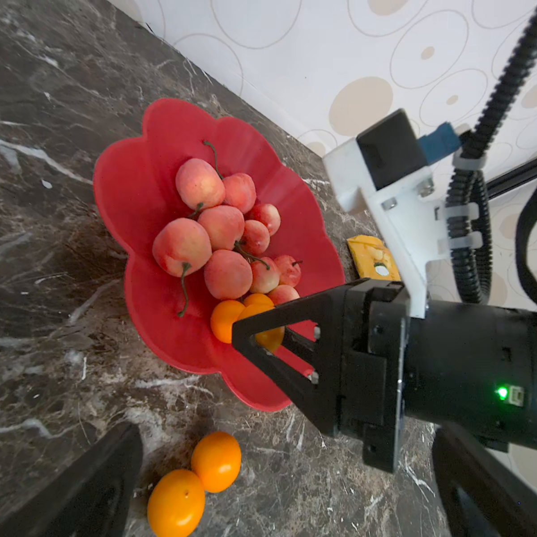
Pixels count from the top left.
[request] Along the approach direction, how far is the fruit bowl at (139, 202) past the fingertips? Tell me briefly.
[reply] 6.1 inches.
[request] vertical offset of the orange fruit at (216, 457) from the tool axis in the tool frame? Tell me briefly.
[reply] Go 4.2 inches down.
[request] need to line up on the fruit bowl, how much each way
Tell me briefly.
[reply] Shift 4.2 inches left and 1.1 inches up.
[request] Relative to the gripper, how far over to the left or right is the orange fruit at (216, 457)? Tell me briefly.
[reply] My estimate is 1.8 inches left.
